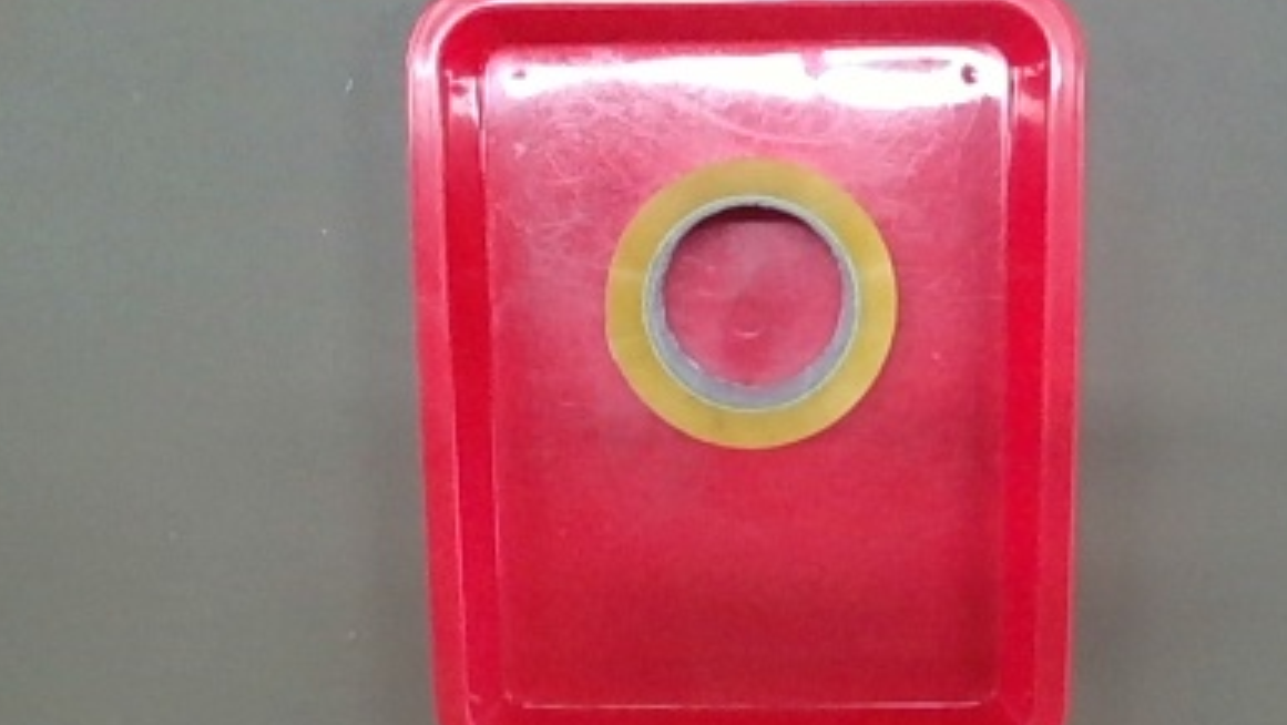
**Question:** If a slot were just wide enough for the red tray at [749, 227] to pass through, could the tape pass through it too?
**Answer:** yes

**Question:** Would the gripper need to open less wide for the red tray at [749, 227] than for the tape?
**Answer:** no

